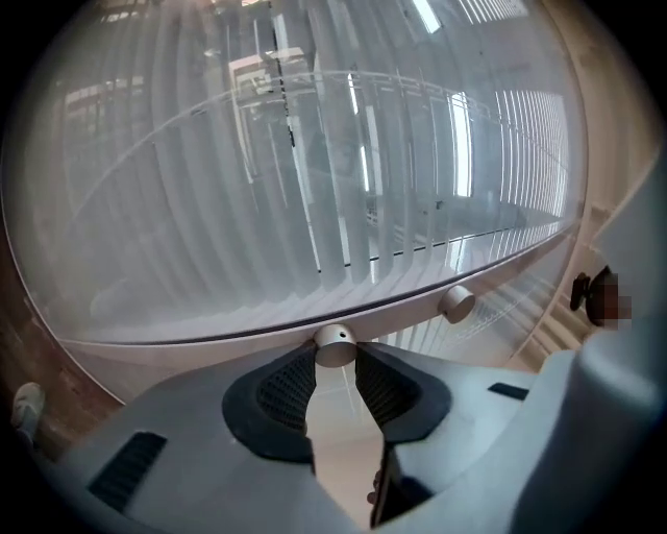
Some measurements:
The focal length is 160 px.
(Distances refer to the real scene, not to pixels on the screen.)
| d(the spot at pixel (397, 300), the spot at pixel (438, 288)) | 42 millimeters. |
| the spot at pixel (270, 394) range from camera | 65 millimeters. |
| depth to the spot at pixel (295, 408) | 86 millimeters. |
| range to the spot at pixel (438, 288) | 116 millimeters. |
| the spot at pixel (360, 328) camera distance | 114 millimeters. |
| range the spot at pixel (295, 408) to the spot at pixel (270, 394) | 39 millimeters. |
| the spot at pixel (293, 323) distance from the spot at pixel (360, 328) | 51 millimeters. |
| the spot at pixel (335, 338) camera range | 106 millimeters. |
